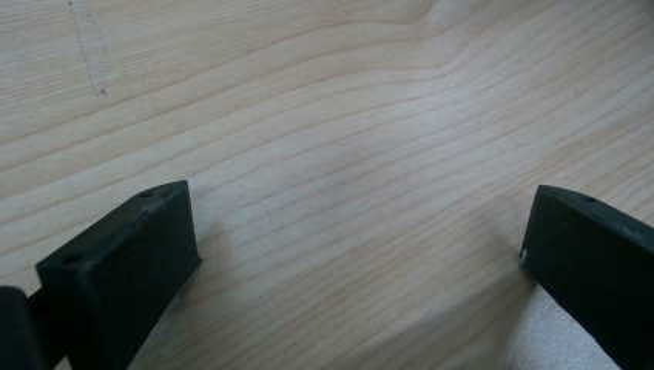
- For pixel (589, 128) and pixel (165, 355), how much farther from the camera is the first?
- about 0.030 m
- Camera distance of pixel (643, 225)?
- about 0.060 m
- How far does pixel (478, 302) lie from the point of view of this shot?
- about 0.090 m
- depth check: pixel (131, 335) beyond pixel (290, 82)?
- no
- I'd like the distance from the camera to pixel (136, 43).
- about 0.129 m
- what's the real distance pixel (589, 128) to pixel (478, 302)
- about 0.075 m
